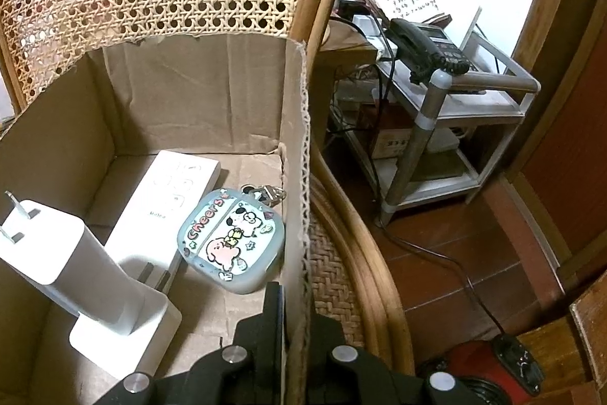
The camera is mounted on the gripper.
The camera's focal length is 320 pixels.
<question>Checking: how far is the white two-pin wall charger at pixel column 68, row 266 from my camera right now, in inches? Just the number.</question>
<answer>3.6</answer>
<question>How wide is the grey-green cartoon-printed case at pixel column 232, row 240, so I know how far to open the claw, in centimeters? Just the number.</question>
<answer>6.3</answer>
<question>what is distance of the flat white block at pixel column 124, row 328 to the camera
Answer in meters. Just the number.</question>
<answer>0.134</answer>
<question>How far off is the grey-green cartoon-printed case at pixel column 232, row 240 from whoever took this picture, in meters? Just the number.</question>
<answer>0.176</answer>
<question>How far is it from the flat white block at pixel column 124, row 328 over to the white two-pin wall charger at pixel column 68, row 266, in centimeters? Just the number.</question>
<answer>5.8</answer>
